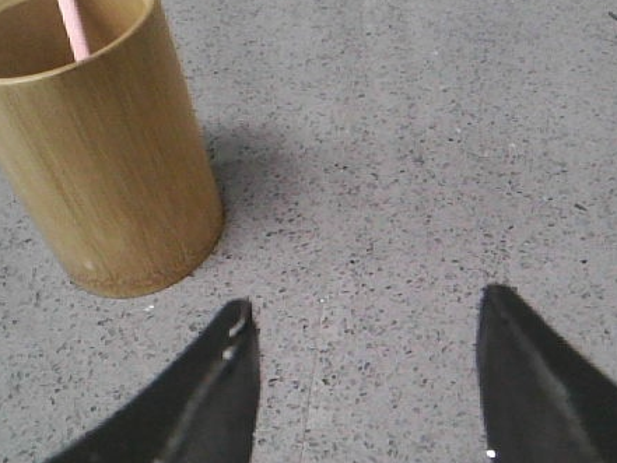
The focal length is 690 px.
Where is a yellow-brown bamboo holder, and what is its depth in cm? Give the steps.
Position in the image: (94, 137)
Edges: (7, 176), (181, 69)
Apparent size = √((181 - 7)² + (176 - 69)²) = 204 px
Real size ≈ 7.6 cm
Depth = focal length × real size / apparent size = 690 × 7.6 / 204 = 25.7 cm
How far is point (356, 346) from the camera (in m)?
0.294
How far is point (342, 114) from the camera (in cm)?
40.1
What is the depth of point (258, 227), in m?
0.343
